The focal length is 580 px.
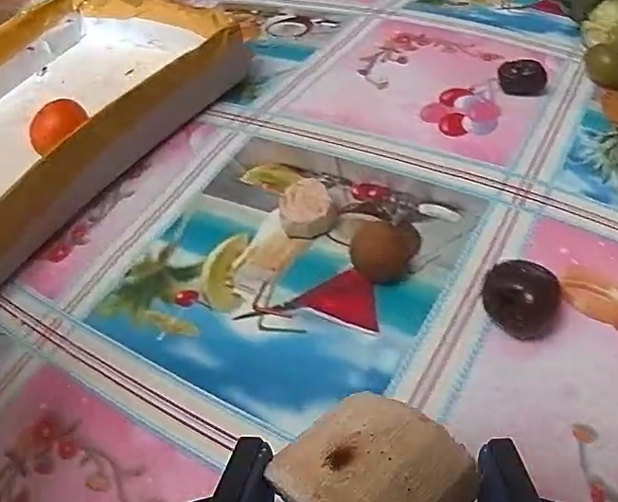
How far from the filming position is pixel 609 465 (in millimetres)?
154

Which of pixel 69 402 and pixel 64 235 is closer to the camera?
pixel 69 402

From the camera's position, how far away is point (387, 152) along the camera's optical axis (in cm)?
27.0

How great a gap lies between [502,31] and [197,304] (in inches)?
10.58

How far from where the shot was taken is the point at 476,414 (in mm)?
175

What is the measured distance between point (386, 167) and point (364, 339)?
0.094 meters

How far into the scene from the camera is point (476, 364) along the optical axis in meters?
0.187

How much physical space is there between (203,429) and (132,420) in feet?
0.090

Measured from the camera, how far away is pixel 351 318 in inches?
8.19

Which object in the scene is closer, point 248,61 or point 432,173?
point 432,173

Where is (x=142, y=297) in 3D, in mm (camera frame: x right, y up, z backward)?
(-68, -18, -229)

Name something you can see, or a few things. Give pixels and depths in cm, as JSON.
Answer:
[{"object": "pale beige chunk", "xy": [378, 492], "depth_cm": 9.6}, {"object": "fruit-print tablecloth", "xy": [562, 352], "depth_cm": 18.5}]

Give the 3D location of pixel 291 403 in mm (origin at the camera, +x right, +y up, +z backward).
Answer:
(-6, -50, -188)

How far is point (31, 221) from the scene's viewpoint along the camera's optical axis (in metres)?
0.245

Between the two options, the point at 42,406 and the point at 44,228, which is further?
the point at 44,228

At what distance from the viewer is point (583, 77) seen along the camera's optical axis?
305 mm

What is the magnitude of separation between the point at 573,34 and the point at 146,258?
305mm

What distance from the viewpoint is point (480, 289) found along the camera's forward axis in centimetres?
20.8
